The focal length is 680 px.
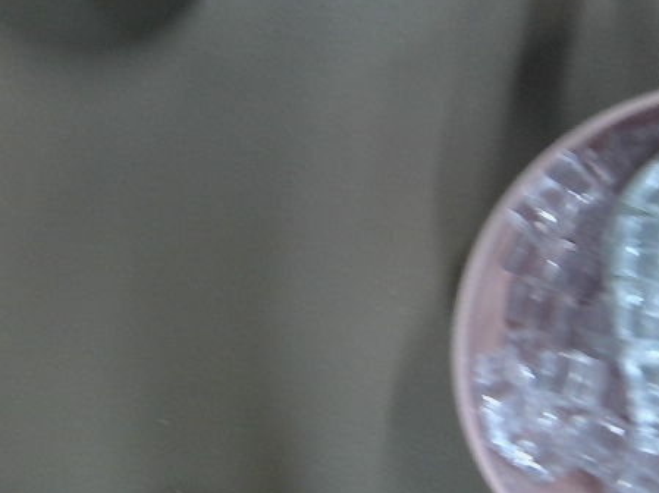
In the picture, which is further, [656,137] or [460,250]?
[460,250]

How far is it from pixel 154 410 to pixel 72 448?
0.157 feet

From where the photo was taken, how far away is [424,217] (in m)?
0.35

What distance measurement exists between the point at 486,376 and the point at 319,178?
0.13 metres

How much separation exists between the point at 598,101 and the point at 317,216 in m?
0.15

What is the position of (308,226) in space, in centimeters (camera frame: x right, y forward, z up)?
(-1.1, 35.0, 1.0)

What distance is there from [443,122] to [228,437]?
0.20 meters

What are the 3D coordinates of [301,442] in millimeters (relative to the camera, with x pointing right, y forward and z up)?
(-15, 357, -102)

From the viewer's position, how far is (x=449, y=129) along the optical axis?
347 millimetres

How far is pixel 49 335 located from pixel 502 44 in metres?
0.28

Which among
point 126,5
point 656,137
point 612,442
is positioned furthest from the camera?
point 126,5

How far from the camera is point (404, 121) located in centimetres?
34.7

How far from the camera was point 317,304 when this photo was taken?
35.3cm

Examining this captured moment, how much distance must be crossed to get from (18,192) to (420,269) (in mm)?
213

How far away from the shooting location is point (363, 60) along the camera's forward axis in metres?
0.34

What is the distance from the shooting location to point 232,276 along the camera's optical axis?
0.35 metres

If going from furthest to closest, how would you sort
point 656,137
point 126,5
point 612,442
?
point 126,5, point 612,442, point 656,137

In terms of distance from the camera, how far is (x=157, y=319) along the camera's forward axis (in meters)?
0.35

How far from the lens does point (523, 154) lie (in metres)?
0.35

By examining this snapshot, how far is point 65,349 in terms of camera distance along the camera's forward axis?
1.158 ft

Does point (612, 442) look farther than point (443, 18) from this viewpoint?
No

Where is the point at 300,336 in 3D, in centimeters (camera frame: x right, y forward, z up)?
(-1.5, 35.4, -4.7)
